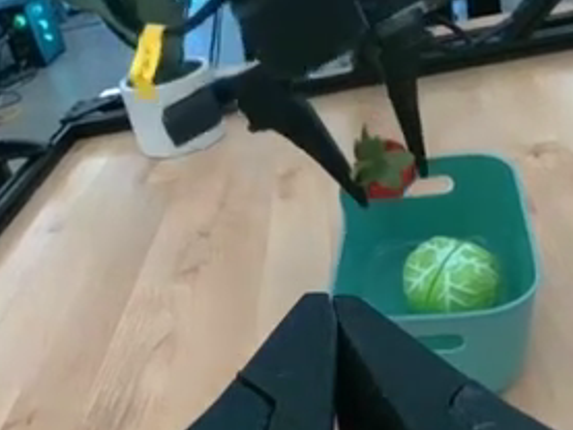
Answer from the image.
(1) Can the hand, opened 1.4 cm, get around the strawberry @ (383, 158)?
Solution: no
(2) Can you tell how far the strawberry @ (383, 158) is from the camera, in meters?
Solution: about 0.351 m
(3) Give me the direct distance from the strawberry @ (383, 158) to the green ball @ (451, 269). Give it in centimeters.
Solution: about 6.7 cm
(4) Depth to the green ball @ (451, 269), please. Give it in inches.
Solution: about 13.5 in
